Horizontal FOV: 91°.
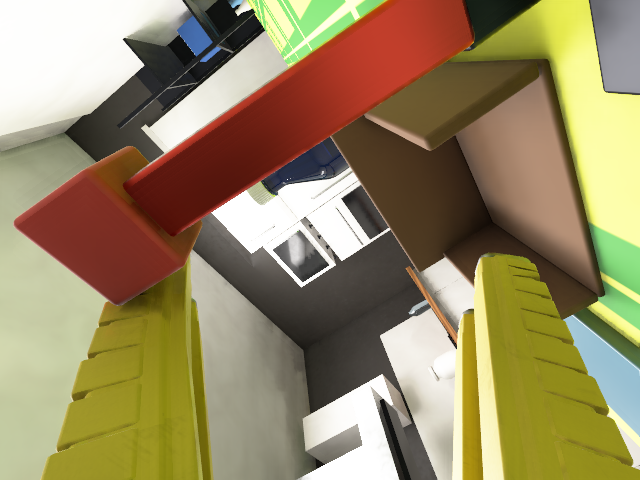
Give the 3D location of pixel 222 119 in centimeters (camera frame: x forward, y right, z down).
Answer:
(7.4, -2.3, -2.8)

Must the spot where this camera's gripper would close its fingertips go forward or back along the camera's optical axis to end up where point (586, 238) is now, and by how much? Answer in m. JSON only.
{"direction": "forward", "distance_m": 0.037}

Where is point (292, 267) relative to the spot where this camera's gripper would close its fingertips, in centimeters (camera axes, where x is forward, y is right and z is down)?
(294.9, -27.4, 24.7)

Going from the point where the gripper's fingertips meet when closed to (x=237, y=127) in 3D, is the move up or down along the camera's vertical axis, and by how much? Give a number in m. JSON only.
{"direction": "up", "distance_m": 0.048}

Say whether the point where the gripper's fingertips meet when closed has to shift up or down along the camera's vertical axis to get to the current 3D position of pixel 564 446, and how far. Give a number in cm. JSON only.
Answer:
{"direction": "down", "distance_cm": 1.8}

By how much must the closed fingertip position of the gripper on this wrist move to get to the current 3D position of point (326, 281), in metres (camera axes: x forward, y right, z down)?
(3.888, 0.077, 0.507)

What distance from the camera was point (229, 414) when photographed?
2616 millimetres

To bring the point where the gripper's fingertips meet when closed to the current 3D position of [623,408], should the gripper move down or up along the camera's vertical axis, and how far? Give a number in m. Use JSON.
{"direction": "down", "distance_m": 0.122}

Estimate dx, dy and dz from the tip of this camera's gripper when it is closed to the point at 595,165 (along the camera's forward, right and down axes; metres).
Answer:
(0.002, 0.123, -0.056)

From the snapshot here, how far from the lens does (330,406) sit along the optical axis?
3163mm

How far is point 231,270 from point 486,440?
12.702 ft

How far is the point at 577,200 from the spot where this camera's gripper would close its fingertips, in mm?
141

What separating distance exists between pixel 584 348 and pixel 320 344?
4.39m

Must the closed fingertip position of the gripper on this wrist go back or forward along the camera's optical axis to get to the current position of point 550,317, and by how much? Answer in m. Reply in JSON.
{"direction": "back", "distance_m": 0.050}

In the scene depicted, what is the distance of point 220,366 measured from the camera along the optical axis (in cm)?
285.7

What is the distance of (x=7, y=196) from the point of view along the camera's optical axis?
205.0 cm

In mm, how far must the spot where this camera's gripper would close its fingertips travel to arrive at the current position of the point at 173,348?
78

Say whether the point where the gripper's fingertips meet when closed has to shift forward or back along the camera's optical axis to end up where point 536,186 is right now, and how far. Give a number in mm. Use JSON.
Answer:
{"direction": "forward", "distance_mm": 49}

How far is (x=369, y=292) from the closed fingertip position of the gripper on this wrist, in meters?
4.17

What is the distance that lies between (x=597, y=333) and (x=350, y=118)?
26.4cm
